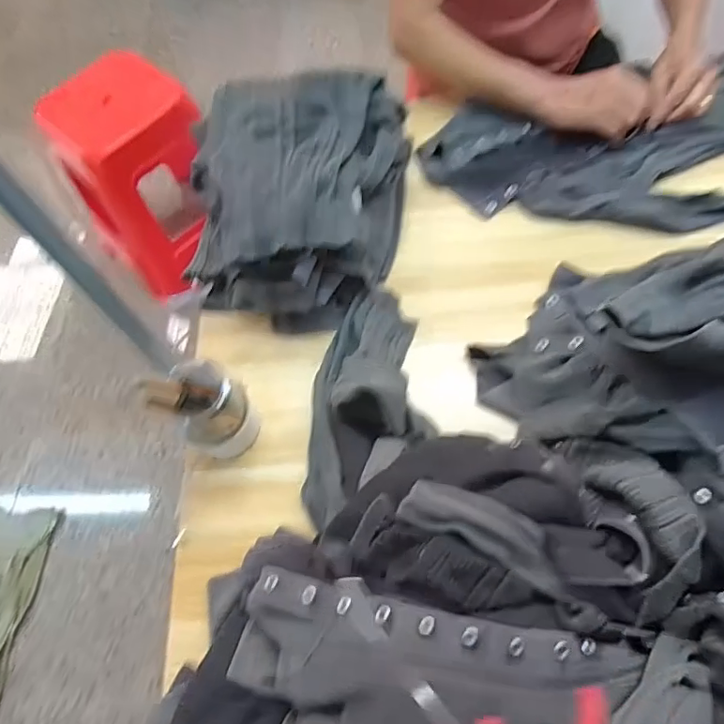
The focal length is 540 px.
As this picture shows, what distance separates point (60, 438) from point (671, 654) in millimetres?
1431

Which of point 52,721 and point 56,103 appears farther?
point 56,103

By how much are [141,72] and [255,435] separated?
105.1cm

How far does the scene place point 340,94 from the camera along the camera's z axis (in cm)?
68.6

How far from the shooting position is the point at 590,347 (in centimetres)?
57.3

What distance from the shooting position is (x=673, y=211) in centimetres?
69.2

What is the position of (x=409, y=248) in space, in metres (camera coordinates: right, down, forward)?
(0.065, -0.157, 0.744)

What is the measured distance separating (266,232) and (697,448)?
0.491m

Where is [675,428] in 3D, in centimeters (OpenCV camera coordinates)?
(30.4, 6.4, 52.3)

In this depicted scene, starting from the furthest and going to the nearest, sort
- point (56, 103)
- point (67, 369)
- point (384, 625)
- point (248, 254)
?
point (67, 369), point (56, 103), point (248, 254), point (384, 625)

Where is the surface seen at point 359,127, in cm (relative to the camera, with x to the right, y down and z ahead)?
(-0.3, -29.5, 67.9)

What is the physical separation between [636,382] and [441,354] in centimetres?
22.0

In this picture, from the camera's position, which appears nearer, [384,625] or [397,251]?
[384,625]

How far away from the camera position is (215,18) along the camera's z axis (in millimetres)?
2150

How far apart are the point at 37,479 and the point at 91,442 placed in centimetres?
15.5

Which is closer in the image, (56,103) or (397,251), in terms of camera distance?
(397,251)

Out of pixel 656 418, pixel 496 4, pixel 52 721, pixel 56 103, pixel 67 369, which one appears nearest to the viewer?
pixel 656 418

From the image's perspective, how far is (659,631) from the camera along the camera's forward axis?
0.469 metres

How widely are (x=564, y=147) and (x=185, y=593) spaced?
2.502 feet

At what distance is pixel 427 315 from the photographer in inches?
27.65

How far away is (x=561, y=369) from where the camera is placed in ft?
1.910

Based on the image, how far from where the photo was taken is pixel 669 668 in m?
0.441

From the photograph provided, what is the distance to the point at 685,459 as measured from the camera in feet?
1.708
